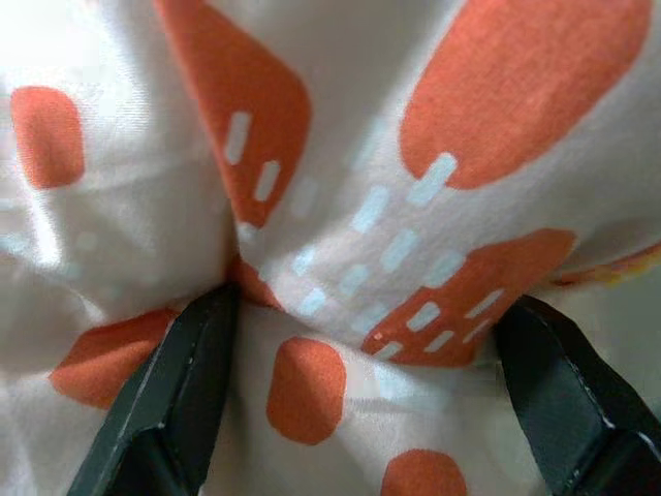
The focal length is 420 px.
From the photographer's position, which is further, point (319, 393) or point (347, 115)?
point (319, 393)

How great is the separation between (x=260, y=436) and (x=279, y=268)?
0.128ft

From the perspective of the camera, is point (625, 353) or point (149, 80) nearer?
point (149, 80)

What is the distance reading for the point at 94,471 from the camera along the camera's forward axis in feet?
0.198

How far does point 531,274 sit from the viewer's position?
75mm

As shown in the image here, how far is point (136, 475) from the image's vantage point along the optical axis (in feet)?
0.208

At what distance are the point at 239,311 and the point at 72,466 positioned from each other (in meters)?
0.044

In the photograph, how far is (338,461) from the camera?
8.8 cm

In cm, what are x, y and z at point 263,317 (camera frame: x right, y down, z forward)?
(-1.6, 1.8, 9.7)

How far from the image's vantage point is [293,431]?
0.091 metres

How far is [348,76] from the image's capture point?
2.39 inches

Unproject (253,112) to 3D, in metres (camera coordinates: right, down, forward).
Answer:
(-0.011, -0.019, 0.062)

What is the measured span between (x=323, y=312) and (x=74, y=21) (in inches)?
2.49

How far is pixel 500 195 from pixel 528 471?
0.064 metres

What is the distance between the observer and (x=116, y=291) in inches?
3.36

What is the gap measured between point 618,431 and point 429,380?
35 mm

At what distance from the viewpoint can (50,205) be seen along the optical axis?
7.1cm

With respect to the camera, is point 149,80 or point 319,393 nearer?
point 149,80

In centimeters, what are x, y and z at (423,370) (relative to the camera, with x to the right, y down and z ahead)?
(2.0, 2.8, 9.1)

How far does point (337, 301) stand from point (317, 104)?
3.6cm

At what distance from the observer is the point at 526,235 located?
0.216ft
